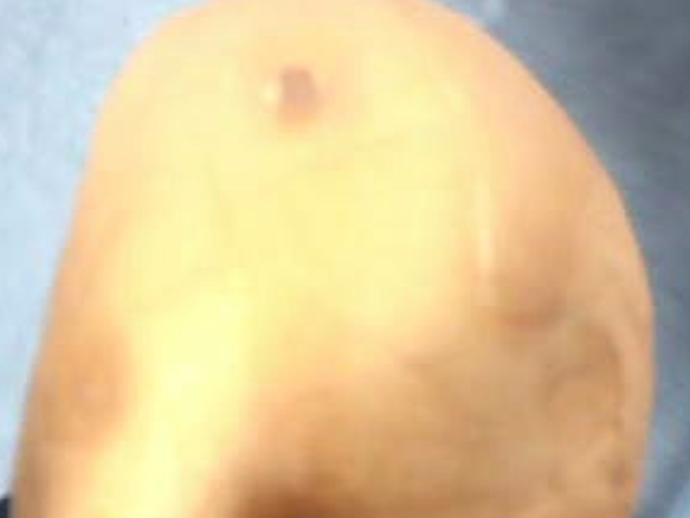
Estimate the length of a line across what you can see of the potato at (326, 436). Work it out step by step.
True span ≈ 5.4 cm
Edge pixels: (31, 383), (634, 492)
Span in pixels = √((634 − 31)² + (492 − 383)²) = 613 px
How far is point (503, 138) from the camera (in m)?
0.087
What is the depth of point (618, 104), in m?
0.275
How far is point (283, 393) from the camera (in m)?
0.079
